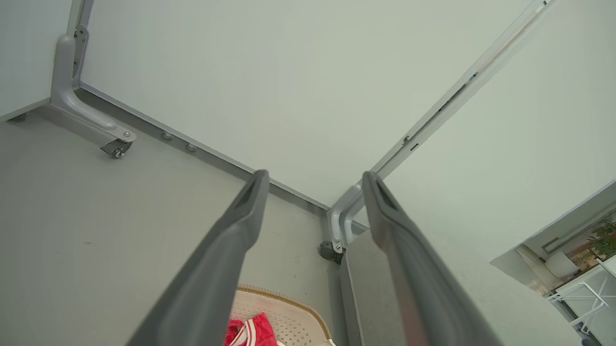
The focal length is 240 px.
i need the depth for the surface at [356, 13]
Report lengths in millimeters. 605 millimeters
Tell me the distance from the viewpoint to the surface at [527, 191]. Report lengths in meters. 1.003 meters
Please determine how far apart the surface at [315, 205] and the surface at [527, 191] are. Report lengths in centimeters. 93.2 centimeters
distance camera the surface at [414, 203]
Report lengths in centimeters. 99.8 centimeters
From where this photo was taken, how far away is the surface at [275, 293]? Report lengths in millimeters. 468 millimeters
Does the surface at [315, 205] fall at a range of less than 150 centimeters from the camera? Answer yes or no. yes
